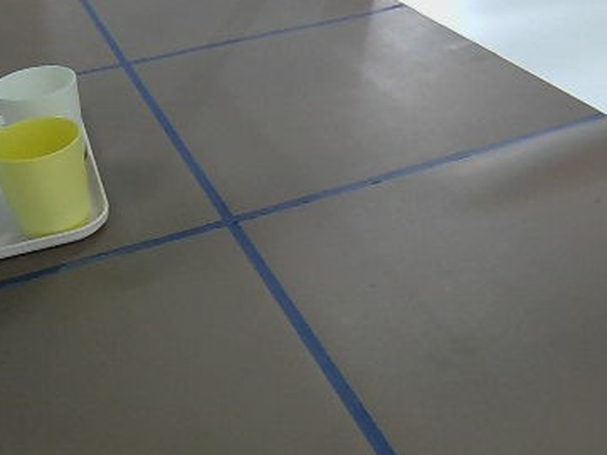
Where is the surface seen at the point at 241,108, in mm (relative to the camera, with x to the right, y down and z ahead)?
(-67, -130, 843)

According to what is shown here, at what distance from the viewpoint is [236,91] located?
0.881m

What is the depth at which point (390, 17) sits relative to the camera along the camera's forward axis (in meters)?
1.048

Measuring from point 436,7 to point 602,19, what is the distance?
0.914 ft

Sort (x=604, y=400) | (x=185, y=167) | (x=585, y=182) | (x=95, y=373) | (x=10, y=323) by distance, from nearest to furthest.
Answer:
(x=604, y=400), (x=95, y=373), (x=10, y=323), (x=585, y=182), (x=185, y=167)

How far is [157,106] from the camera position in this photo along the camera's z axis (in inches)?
33.86

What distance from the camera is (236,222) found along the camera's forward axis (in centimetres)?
65.7

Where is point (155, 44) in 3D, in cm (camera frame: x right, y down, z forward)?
(-19.4, -24.1, 101.9)

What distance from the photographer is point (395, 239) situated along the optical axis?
622 mm

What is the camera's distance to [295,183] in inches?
27.71

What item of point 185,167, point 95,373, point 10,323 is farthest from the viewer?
point 185,167

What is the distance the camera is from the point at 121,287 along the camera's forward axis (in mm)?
591

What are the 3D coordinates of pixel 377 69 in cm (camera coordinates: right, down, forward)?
(8.6, -18.4, 90.6)

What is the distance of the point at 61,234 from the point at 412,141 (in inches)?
13.37

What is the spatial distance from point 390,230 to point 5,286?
30.6 centimetres

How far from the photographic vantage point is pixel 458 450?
17.54 inches

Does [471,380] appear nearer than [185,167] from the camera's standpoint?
Yes

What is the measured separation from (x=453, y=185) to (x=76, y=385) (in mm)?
360

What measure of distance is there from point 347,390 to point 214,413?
8.4 cm

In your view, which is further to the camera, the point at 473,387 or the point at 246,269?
the point at 246,269

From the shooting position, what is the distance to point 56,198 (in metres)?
0.620

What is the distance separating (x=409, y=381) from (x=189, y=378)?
142mm

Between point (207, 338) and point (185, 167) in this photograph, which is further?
point (185, 167)
